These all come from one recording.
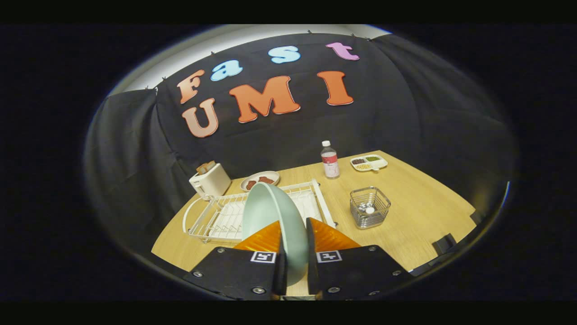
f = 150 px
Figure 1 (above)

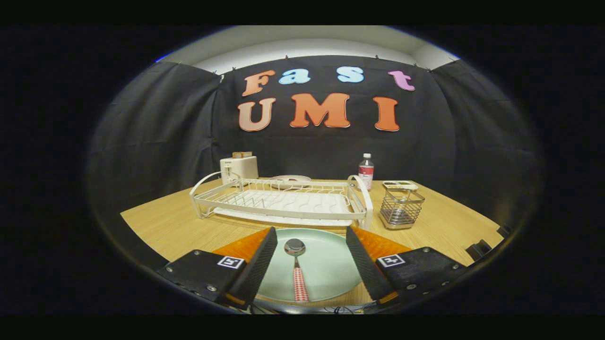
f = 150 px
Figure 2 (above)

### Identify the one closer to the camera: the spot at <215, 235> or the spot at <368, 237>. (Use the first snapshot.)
The spot at <368, 237>

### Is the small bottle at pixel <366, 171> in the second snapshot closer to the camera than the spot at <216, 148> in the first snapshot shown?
Yep

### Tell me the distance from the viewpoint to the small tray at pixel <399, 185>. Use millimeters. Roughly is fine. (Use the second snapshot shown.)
644 mm

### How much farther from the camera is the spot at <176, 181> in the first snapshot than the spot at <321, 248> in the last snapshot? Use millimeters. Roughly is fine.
581 mm

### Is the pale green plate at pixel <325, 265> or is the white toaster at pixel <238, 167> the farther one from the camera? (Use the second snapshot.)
The white toaster

